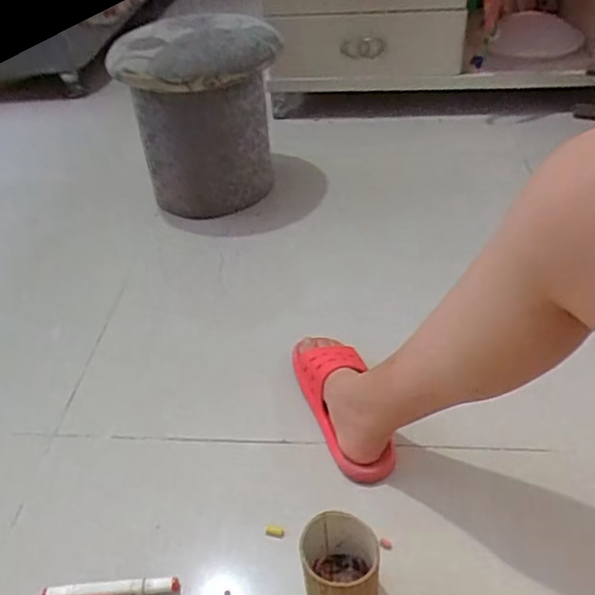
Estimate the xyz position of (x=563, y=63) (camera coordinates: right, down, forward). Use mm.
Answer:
(767, -676, 1666)

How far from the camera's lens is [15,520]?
734 millimetres

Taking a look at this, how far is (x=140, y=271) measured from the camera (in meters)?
1.103

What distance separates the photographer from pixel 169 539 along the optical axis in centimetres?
71.0

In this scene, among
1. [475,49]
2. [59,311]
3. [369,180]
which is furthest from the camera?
[475,49]

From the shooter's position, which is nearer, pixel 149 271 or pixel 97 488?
pixel 97 488

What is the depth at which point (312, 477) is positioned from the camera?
0.744 metres

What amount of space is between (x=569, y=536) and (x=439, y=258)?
3.116 ft

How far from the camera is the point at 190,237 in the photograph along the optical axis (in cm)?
118.7

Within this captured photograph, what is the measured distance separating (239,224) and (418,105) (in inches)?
28.44

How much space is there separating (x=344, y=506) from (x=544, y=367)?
313 mm

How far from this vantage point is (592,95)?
159.3cm

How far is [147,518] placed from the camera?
0.730 metres

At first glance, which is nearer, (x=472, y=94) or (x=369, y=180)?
(x=369, y=180)

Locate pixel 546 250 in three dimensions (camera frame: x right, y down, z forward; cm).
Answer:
(18.8, -3.5, 43.7)

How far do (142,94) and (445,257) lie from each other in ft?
2.881

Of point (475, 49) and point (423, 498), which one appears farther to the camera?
point (475, 49)

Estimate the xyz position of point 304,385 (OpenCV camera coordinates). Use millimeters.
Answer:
(10, 130, 852)

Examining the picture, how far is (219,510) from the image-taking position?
0.722m

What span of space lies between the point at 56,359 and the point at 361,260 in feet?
2.401

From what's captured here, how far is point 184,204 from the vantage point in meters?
1.259

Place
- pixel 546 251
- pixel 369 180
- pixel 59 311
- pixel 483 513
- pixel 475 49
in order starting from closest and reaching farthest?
pixel 546 251
pixel 483 513
pixel 59 311
pixel 369 180
pixel 475 49

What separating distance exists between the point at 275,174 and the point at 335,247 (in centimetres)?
21.4
